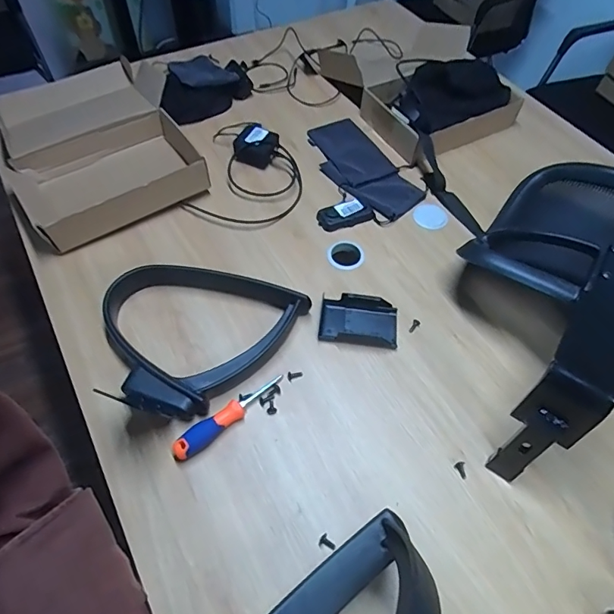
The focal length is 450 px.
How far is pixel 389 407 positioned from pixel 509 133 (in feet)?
2.603

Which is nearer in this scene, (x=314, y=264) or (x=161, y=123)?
(x=314, y=264)

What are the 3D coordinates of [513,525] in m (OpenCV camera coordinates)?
(0.271, 0.287, 0.588)

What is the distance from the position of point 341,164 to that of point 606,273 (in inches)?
21.92

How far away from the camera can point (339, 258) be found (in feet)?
2.747

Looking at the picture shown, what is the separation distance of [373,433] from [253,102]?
2.768 ft

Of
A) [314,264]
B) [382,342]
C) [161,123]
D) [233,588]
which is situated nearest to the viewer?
[233,588]

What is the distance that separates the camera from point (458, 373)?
0.707m

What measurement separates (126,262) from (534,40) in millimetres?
2215

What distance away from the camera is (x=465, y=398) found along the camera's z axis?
686mm

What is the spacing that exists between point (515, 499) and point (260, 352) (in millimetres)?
412

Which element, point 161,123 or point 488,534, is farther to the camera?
point 161,123

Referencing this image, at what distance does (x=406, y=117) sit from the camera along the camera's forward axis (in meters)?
1.046

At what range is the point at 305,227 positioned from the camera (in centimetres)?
87.7

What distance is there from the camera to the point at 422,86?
1001 mm

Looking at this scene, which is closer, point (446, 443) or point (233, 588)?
point (233, 588)

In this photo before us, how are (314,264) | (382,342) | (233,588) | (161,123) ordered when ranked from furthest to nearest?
(161,123) > (314,264) > (382,342) > (233,588)

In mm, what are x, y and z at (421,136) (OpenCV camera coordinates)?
(239, -355, 935)

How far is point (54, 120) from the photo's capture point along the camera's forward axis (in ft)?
3.469

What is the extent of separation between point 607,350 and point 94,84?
1153mm

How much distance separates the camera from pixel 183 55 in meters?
1.185

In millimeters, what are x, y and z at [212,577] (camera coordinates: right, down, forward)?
(-113, 324, 536)

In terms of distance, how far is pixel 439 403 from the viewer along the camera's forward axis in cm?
68.1
